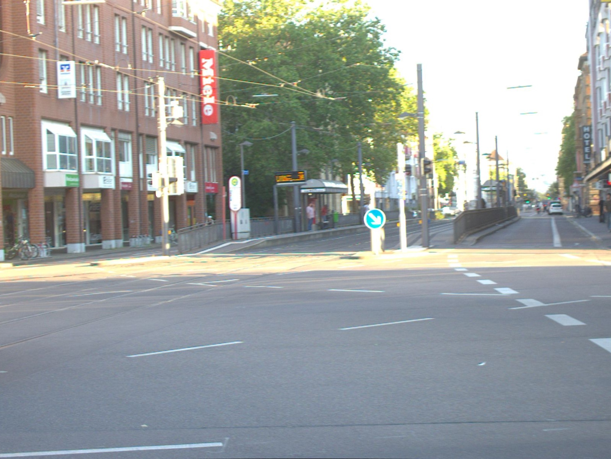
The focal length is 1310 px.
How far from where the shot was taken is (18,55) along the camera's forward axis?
60755 millimetres

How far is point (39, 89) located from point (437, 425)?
178 ft

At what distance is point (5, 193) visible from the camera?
185ft

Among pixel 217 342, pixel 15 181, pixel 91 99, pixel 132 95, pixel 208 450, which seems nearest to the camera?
pixel 208 450

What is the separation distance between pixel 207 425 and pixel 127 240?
209 feet

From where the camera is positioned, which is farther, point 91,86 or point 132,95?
point 132,95

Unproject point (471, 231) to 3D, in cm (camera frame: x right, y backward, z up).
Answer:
(648, -5126, -8)

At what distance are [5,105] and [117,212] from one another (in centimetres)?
1547

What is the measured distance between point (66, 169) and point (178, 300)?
39.4 metres

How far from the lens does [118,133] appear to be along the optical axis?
71.0 m

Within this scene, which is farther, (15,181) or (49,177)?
(49,177)

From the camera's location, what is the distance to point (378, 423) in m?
9.29

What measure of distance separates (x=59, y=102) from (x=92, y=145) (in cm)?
495

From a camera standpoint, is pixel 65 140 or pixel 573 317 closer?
pixel 573 317

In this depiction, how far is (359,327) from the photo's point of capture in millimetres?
16634

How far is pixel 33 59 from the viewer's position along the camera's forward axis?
6110 centimetres

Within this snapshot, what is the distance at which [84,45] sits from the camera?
66.2 meters

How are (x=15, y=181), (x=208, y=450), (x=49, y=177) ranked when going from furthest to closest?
(x=49, y=177) > (x=15, y=181) > (x=208, y=450)

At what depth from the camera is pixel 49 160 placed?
6118cm

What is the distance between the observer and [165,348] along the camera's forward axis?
15.2 metres

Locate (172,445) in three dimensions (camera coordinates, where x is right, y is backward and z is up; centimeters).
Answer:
(-89, -880, -144)

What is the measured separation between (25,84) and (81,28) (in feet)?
19.7

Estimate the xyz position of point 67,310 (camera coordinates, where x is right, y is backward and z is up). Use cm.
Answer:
(-414, -2268, -138)
